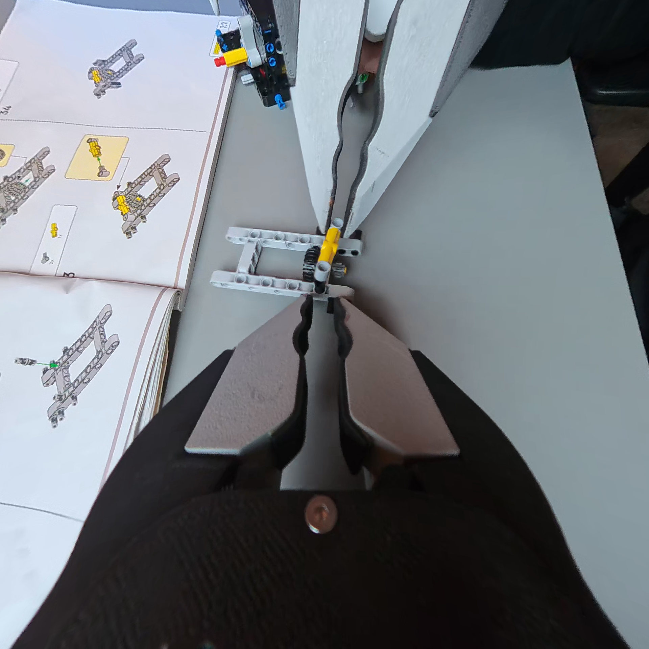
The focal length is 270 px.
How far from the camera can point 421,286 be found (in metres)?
0.17

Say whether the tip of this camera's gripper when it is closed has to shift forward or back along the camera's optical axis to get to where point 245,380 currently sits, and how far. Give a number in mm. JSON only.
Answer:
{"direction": "back", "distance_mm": 69}

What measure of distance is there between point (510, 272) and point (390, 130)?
120 millimetres

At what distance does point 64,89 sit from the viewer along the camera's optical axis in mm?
211

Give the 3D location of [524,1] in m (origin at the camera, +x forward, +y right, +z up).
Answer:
(0.196, 0.144, 0.232)

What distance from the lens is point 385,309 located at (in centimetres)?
16.9

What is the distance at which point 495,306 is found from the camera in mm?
170

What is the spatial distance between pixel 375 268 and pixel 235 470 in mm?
144

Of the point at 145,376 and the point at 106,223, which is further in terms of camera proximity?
the point at 106,223

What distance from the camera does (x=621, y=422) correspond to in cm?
15.1

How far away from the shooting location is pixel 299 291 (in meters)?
0.16

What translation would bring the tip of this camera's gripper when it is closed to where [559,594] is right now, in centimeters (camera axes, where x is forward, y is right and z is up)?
(-10.9, 3.8, -5.8)

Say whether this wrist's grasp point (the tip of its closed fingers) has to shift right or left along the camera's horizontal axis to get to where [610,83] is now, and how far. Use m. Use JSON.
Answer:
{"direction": "right", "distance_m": 0.264}

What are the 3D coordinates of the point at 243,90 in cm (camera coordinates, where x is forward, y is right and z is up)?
(21.9, -6.5, 18.9)

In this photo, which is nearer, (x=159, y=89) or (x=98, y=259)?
(x=98, y=259)

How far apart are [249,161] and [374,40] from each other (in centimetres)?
10.4

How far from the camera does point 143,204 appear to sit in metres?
0.18

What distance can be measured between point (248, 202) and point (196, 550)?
0.19m

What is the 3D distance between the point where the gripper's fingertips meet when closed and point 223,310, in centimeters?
6.4

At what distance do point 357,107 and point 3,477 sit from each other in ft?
1.05

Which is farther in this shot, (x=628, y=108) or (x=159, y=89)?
(x=628, y=108)

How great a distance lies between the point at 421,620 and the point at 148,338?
158 mm

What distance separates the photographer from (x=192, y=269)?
17.5 centimetres

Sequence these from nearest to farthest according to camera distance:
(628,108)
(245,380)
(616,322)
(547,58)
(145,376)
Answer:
(245,380) → (145,376) → (616,322) → (547,58) → (628,108)

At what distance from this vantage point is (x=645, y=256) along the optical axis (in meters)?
0.24

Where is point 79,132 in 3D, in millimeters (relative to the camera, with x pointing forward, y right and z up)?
(200, -180, 141)

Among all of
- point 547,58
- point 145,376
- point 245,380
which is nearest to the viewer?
point 245,380
